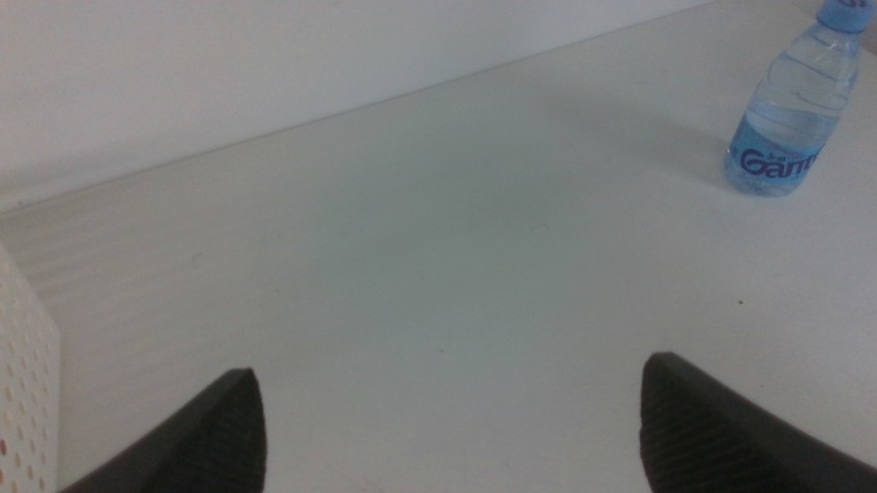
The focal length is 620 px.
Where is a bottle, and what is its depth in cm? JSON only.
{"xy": [802, 93], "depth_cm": 44.8}
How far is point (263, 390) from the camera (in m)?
0.413
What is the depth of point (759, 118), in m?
0.481
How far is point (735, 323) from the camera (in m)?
0.442
